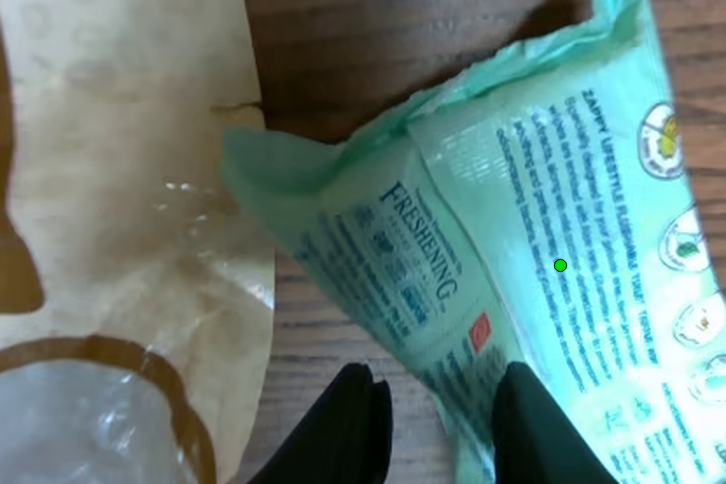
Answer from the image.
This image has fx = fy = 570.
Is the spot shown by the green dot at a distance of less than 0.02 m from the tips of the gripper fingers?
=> No
